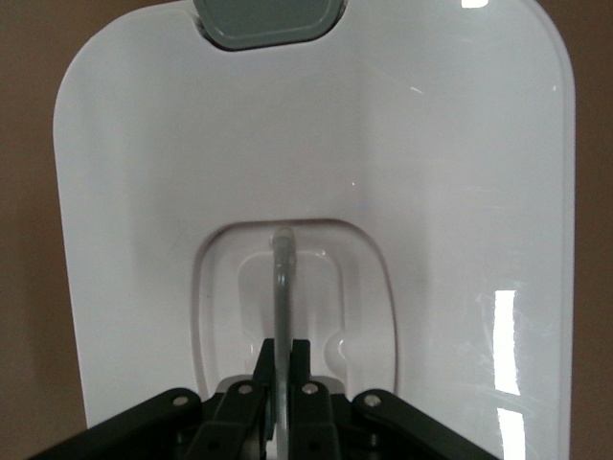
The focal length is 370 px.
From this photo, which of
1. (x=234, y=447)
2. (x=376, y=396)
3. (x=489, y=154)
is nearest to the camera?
(x=234, y=447)

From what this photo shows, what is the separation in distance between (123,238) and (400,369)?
0.463 feet

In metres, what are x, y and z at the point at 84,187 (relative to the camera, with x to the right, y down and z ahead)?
(-0.107, -0.022, 0.175)

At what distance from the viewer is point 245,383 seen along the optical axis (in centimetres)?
12.1

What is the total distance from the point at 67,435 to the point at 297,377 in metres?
0.385

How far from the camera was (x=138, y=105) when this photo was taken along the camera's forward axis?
0.165 m

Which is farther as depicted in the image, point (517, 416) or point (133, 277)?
point (133, 277)

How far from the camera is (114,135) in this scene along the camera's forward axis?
169 mm

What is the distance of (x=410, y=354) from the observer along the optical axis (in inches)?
6.29

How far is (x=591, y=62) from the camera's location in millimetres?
137

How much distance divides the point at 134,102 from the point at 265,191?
7.2cm

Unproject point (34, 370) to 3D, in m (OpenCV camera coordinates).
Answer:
(-0.283, 0.140, 0.378)

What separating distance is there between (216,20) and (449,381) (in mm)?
180

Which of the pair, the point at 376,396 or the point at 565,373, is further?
the point at 565,373

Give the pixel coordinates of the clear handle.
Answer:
[282, 287]

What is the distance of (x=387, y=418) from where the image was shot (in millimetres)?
102

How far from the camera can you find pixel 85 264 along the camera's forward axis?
179mm

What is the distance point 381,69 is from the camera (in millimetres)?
146
